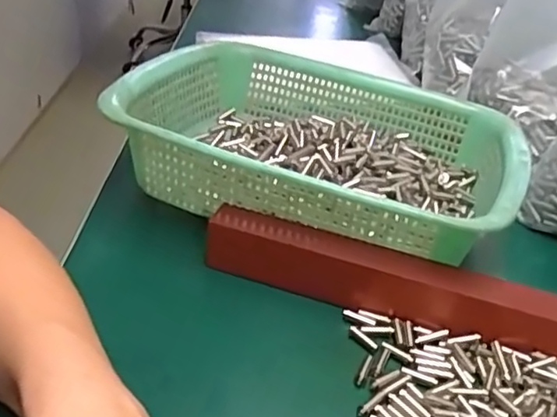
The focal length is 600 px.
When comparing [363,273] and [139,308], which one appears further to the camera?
[139,308]

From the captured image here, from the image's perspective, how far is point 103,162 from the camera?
213.0cm

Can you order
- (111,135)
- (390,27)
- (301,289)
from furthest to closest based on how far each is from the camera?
1. (111,135)
2. (390,27)
3. (301,289)

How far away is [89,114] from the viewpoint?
7.006 ft

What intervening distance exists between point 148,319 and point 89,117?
6.093 ft

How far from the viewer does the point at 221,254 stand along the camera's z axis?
39.9cm

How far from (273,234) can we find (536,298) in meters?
0.17

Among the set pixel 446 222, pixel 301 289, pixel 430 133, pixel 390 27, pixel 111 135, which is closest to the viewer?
pixel 446 222

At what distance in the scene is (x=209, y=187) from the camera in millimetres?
409

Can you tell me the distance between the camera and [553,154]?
0.48 meters

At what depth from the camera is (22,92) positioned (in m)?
2.08

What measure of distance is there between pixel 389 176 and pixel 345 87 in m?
0.14

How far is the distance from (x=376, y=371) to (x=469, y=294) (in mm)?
74

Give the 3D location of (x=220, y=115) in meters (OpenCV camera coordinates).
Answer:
(-0.055, -0.088, 0.572)

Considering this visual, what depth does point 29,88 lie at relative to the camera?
2083mm

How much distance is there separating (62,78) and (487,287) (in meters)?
2.05

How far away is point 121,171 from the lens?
432 mm

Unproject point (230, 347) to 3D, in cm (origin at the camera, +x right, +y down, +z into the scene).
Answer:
(-3.2, 9.4, 40.8)

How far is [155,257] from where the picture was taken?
1.385ft

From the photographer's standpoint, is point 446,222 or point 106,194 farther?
point 106,194

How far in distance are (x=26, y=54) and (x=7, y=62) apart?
6.5 centimetres

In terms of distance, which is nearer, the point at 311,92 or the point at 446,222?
the point at 446,222

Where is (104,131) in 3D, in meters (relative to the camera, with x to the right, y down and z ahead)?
(-0.603, -0.267, 2.123)
